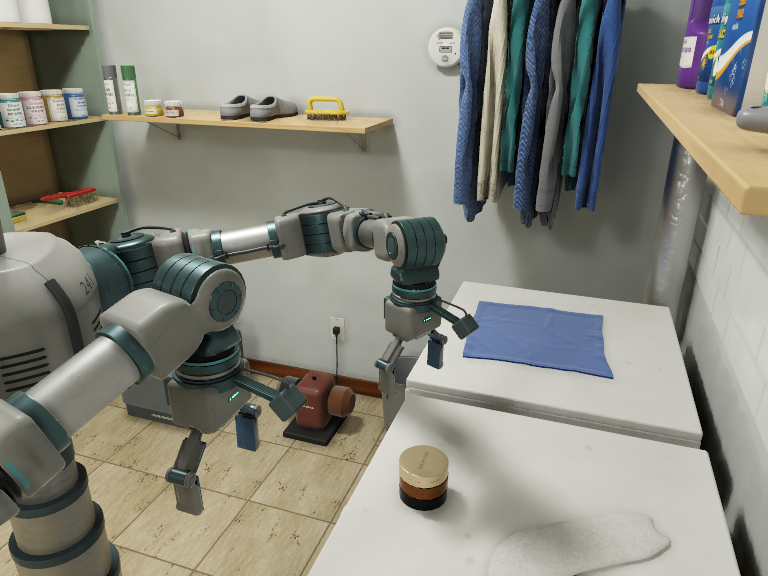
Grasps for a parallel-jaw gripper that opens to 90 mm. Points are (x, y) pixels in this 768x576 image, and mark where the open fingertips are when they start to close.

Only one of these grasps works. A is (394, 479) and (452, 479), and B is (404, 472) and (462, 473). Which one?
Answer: A

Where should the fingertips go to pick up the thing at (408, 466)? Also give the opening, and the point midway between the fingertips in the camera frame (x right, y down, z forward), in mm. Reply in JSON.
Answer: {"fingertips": [[394, 474], [452, 478]], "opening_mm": 90, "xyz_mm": [61, 292, 906]}

